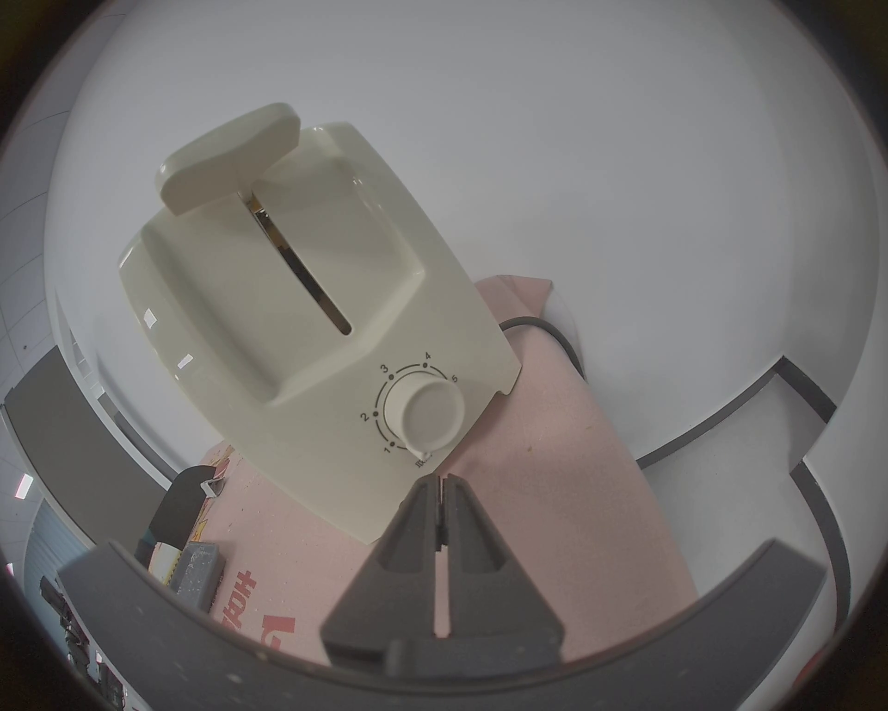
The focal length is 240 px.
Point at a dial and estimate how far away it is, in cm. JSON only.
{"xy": [425, 413], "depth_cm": 8.5}
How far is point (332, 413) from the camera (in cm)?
7.9
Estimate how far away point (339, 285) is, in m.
0.08
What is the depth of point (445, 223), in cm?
29.6
